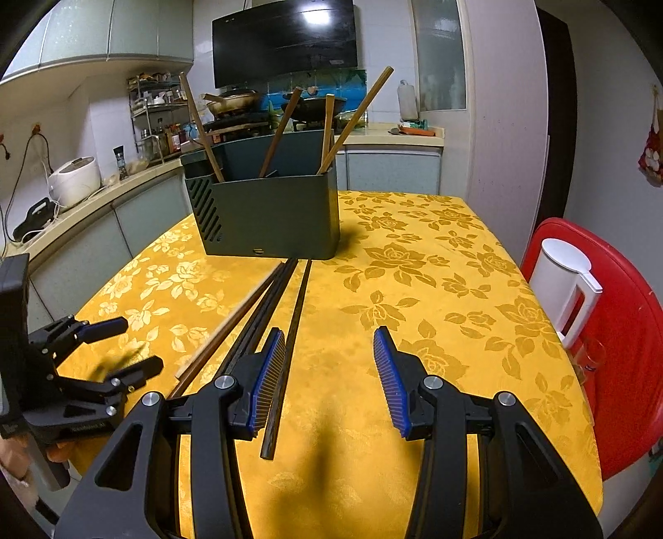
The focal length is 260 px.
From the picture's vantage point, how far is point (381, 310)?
0.251m

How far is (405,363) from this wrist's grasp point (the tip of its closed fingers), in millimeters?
48

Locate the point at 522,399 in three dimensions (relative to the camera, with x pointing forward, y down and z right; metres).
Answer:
(0.144, 0.103, 0.157)

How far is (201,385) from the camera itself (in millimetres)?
183

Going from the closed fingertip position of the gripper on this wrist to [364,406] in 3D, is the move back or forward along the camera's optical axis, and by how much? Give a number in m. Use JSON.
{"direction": "forward", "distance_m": 0.038}

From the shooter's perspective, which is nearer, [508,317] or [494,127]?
[508,317]

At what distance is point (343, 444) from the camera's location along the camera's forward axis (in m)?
0.143

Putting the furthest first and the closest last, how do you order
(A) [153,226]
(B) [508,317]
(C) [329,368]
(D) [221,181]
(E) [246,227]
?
(A) [153,226]
(E) [246,227]
(D) [221,181]
(B) [508,317]
(C) [329,368]

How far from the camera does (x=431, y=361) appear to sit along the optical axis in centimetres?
19.2

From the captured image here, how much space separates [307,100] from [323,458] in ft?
3.854

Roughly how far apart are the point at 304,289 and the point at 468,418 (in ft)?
0.777

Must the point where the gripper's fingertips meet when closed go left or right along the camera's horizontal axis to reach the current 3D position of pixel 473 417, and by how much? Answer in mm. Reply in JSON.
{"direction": "right", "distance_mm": 46}

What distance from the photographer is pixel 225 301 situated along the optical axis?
27.7 cm

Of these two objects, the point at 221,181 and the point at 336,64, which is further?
the point at 336,64

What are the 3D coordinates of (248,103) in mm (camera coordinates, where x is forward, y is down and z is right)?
(1027, -845, -405)

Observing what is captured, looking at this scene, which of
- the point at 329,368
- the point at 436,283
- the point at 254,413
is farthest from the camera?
the point at 436,283

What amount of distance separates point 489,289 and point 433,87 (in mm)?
1119

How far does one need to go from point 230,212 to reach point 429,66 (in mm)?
1203

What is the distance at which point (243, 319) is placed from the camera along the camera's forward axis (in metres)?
0.254

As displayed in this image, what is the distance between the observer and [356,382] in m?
0.186

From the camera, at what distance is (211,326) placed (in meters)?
0.244

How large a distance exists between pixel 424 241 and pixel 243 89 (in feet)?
4.203

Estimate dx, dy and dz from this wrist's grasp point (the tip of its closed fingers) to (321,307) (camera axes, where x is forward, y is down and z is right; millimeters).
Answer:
(133, -1, -9)

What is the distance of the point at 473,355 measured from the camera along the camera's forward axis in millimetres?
191

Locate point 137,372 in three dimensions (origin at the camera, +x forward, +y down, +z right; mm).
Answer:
(138, 73, -141)

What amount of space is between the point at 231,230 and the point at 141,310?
0.171 m

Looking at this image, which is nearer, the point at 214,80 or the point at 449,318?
the point at 449,318
